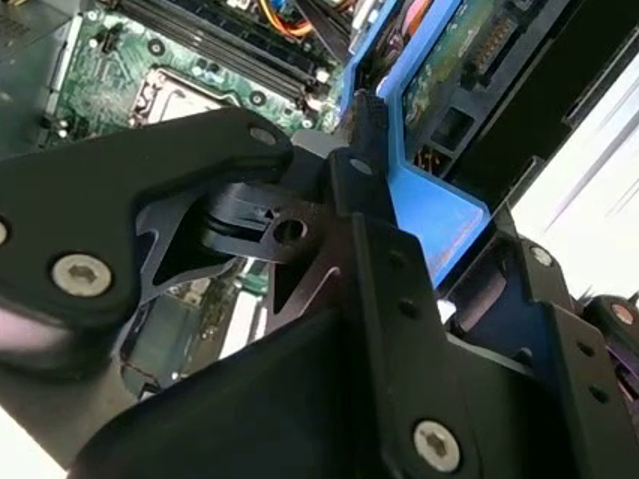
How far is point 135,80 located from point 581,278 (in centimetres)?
39.6

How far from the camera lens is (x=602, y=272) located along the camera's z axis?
50.1 centimetres

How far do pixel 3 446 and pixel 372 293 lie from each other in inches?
1.83

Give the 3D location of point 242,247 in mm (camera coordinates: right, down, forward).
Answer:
(-14, 1, 110)

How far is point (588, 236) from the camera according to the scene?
1.580 ft

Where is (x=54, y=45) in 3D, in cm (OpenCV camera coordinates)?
(-17.5, -12.9, 40.2)

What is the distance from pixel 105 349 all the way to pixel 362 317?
0.03 metres

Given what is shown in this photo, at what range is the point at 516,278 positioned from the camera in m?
0.12

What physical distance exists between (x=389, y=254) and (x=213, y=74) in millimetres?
347

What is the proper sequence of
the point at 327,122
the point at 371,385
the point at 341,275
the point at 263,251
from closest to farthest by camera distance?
the point at 371,385 → the point at 341,275 → the point at 263,251 → the point at 327,122

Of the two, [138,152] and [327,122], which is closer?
[138,152]

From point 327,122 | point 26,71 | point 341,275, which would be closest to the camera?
point 341,275

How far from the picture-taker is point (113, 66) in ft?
1.36

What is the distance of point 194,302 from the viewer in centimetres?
48.8

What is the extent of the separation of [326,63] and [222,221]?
1.018ft

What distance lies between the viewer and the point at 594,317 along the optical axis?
0.12 metres

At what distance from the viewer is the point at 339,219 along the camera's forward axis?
3.99 inches

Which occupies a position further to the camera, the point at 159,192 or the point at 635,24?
the point at 635,24

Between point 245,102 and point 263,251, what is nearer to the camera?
point 263,251

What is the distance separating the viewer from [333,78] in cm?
40.2

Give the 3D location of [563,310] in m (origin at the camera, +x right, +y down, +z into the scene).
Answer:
(0.042, 0.012, 0.101)

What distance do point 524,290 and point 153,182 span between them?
69 mm

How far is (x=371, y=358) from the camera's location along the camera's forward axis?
0.07 metres
